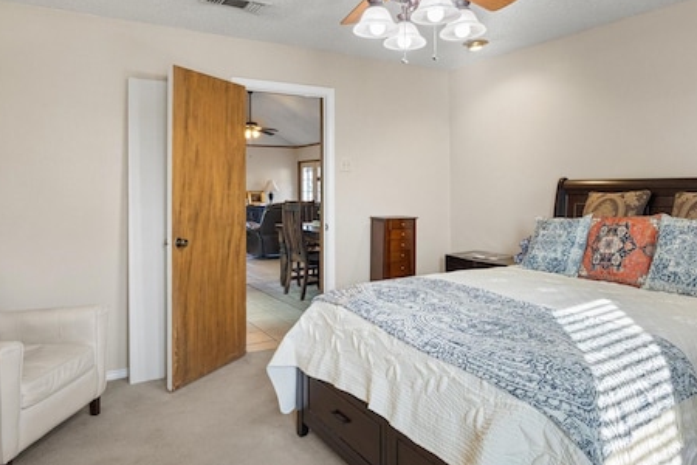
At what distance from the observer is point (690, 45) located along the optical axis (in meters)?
3.04

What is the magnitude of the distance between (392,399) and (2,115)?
9.93 feet

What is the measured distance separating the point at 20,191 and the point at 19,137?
1.17 ft

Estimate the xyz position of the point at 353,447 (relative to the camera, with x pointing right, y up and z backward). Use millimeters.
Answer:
(25, -965, -2261)

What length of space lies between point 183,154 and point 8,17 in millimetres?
1399

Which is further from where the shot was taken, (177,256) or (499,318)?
(177,256)

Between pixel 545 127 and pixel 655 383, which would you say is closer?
pixel 655 383

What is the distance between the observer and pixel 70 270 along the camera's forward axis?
3349mm

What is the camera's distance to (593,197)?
3.45m

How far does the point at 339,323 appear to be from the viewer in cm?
237

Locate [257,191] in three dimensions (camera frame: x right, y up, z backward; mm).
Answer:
(-2205, 1019, -11715)

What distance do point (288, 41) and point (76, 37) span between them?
1571mm

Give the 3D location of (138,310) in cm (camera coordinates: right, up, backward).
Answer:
(-150, -55, -351)

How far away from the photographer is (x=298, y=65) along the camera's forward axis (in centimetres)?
415

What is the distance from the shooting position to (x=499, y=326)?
1.99m

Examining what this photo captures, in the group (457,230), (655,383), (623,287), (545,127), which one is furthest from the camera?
(457,230)

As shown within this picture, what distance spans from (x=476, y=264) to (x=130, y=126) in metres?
2.95

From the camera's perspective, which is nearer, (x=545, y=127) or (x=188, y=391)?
(x=188, y=391)

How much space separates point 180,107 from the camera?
3.21m

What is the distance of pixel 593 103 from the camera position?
3644mm

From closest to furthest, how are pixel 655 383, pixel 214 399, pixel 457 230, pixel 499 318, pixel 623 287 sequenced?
pixel 655 383, pixel 499 318, pixel 623 287, pixel 214 399, pixel 457 230

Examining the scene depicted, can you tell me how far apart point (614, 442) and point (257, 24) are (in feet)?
11.0

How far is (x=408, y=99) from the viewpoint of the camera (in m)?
4.77
